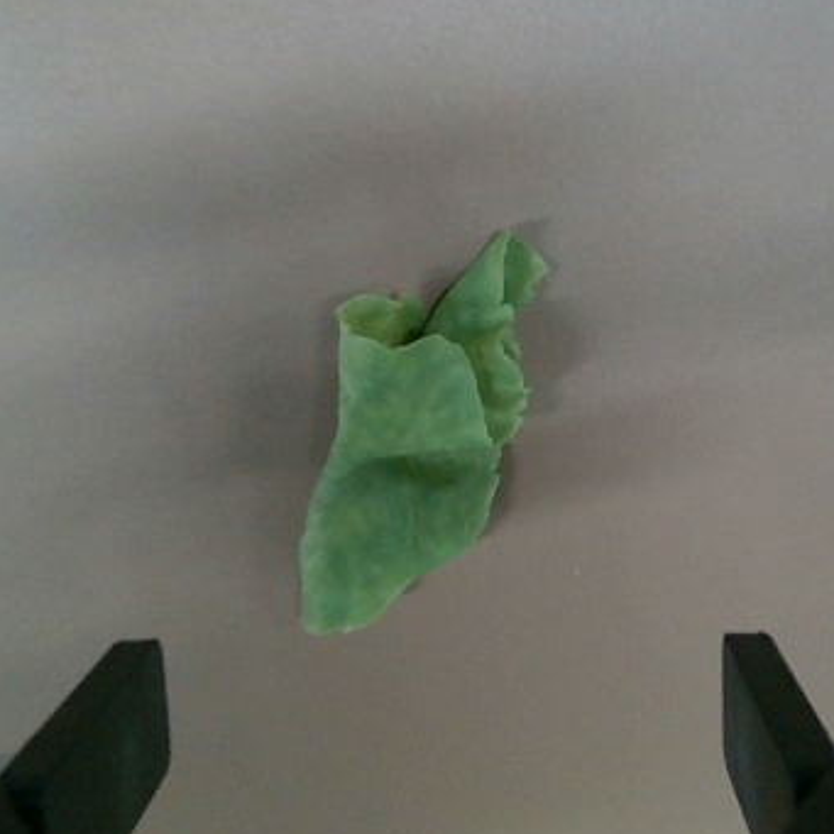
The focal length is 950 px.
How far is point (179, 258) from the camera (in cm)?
28.3
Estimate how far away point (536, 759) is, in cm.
34.1
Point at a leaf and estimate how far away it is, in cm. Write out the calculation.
Position in the image: (431, 387)
Edge pixels: (338, 421), (500, 447)
Span in the image = sqrt((500 - 338)^2 + (447 - 421)^2) = 164 px
True span: about 5.0 cm
Depth = focal length * true span / span in the image = 950 * 5.0 / 164 = 29.0 cm
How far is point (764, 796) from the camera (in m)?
0.123
